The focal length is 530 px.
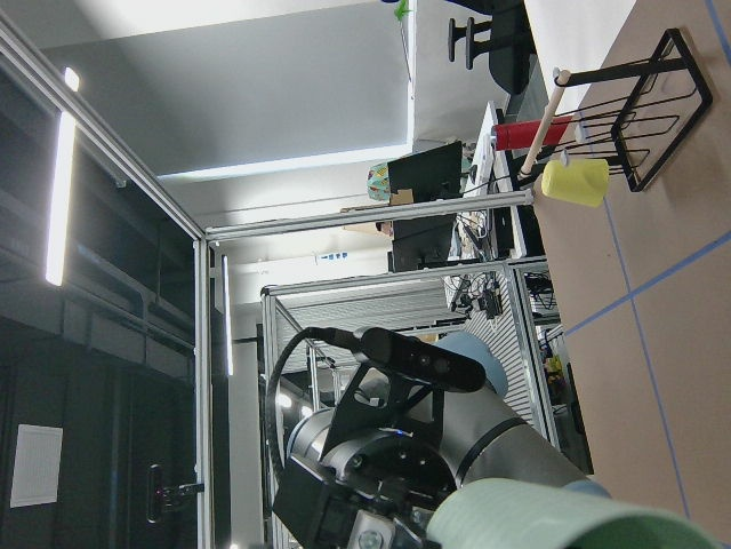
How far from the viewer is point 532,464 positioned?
38.7cm

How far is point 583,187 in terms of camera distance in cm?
88.0

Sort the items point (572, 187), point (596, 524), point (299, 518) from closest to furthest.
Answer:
point (596, 524)
point (299, 518)
point (572, 187)

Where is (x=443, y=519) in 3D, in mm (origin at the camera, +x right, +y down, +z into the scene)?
(32, 100, 213)

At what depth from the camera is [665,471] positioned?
0.866 meters

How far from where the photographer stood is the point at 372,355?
1.152 feet

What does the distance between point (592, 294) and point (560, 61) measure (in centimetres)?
50.1

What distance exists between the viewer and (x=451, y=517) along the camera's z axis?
20.8 centimetres

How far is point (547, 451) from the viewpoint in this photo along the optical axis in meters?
0.402

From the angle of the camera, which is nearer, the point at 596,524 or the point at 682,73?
the point at 596,524

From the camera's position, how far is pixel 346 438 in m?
0.363

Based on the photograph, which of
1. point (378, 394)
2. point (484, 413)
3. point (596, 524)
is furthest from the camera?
point (484, 413)

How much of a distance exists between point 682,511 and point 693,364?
25.9 cm

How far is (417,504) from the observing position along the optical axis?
281mm

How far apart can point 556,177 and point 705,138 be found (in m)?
0.241

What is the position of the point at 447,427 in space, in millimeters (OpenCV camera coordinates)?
(63, 119, 406)

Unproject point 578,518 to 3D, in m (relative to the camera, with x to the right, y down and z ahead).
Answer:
(0.069, 0.079, 0.170)

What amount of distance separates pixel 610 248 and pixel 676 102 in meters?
0.313

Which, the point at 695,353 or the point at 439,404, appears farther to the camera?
the point at 695,353

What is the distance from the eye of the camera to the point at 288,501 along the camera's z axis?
0.308 metres

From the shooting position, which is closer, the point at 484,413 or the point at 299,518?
the point at 299,518

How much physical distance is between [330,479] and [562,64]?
1082mm

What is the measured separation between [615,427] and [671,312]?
1.136 ft
